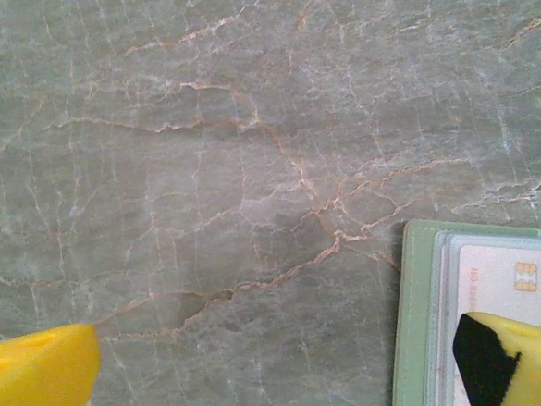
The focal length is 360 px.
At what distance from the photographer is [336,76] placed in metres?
0.171

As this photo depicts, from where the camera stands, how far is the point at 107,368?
0.540ft

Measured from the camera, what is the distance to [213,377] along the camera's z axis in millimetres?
162

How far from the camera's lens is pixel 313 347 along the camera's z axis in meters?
0.161

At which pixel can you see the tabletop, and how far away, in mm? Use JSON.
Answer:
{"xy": [211, 114], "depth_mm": 173}

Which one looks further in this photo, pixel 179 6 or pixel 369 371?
pixel 179 6

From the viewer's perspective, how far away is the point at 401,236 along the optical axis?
0.163 m

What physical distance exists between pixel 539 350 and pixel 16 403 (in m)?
0.099

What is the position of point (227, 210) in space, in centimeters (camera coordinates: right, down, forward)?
(-2.0, 0.3, 16.8)

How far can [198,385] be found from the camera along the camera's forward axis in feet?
0.531

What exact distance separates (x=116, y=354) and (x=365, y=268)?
119mm

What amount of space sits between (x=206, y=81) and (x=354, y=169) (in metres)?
0.082

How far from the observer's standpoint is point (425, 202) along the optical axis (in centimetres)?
16.4

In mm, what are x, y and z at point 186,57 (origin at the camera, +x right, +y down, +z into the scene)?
(-41, -71, 176)

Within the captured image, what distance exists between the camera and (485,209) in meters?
0.162

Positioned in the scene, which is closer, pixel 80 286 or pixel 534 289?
pixel 534 289

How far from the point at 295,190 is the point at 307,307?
5.3 cm
